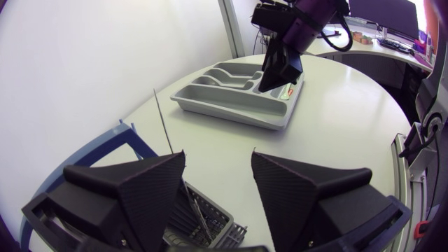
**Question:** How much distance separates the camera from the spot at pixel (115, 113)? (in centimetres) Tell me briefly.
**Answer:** Maybe 58.1 cm.

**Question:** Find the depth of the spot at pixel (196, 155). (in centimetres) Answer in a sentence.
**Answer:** It's roughly 34.5 cm from the lens.

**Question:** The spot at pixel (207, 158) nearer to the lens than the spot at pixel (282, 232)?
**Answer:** No

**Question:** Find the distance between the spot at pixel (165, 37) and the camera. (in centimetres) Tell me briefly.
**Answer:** About 71.1 cm from the camera.

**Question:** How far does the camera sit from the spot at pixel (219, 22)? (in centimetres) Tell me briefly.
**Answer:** Looks like 101.2 cm.

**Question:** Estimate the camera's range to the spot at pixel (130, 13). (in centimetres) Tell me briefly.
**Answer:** 52.4 cm from the camera.

